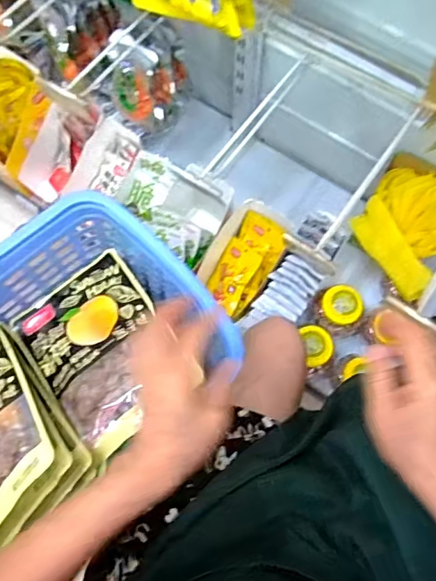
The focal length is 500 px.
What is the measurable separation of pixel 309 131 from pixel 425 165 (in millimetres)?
263

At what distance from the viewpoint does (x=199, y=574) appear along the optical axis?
44.0 cm

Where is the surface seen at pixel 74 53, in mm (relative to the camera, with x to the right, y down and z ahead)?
(-250, -410, 877)

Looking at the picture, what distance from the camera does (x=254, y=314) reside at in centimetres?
92.2

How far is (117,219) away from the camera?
573 mm

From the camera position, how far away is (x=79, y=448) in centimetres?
51.6

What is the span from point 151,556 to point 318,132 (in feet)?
2.862

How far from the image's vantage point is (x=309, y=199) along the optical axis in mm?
1127

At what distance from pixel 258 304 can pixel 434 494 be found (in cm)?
56.4

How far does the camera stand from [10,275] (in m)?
0.593

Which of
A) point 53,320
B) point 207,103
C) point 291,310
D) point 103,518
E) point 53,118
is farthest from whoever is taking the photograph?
point 207,103

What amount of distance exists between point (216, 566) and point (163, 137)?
0.905 metres

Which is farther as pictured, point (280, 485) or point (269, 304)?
point (269, 304)

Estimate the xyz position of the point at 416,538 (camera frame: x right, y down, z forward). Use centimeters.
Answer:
(18.4, 23.0, 45.0)

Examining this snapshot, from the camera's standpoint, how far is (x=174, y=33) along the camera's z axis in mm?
780

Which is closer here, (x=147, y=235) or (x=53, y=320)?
(x=147, y=235)

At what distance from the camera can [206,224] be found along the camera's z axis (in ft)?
3.690

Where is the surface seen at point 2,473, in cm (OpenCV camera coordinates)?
(-21.1, 18.0, 48.4)

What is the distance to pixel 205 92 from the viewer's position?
116.2cm

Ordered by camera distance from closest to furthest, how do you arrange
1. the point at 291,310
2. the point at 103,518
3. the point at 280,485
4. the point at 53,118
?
1. the point at 103,518
2. the point at 280,485
3. the point at 291,310
4. the point at 53,118

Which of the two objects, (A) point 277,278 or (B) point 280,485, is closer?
(B) point 280,485

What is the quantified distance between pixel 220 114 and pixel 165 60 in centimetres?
34.7

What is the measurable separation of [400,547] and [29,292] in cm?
51.1
